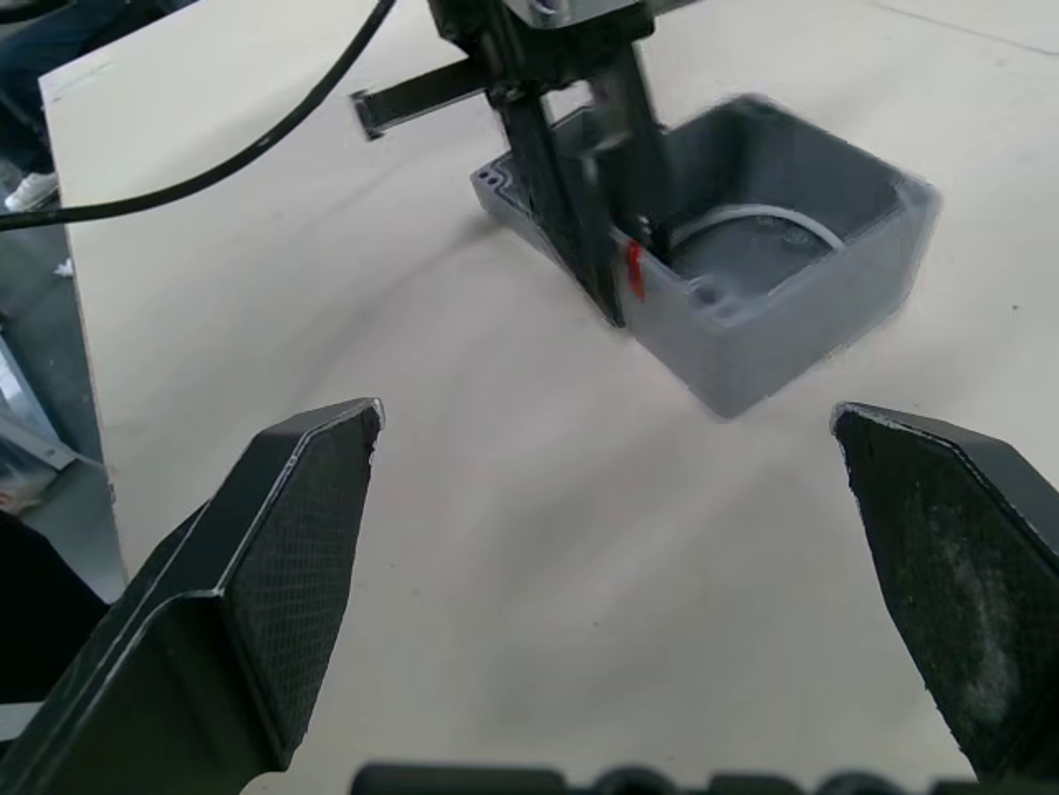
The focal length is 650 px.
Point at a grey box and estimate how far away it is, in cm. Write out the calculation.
Location: (800, 239)
Edges: (692, 391), (828, 135)
Apparent size = √((828 - 692)² + (391 - 135)²) = 290 px
True size ≈ 8.8 cm
Depth = focal length × true size / apparent size = 650 × 8.8 / 290 = 19.7 cm
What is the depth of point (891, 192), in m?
0.182
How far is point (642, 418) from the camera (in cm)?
19.4
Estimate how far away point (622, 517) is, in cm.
17.6
